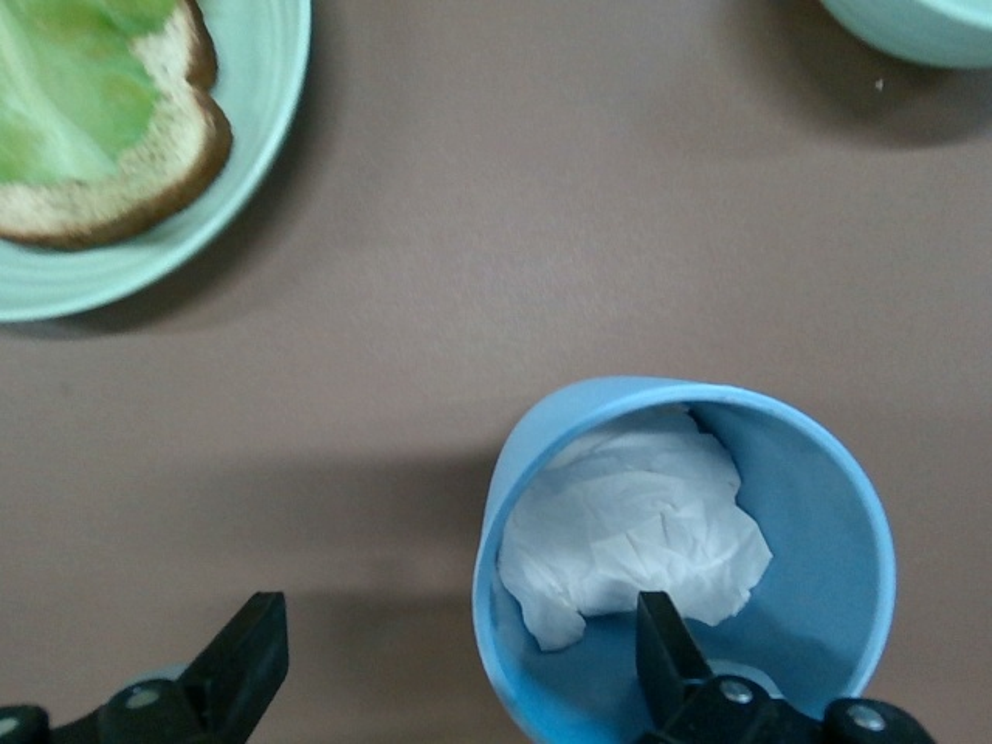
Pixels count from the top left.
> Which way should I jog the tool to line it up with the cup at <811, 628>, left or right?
right
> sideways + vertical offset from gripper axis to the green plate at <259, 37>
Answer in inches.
left by 2.9 in, then up by 7.0 in
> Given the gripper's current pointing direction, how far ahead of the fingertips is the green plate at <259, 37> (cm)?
6.1 cm
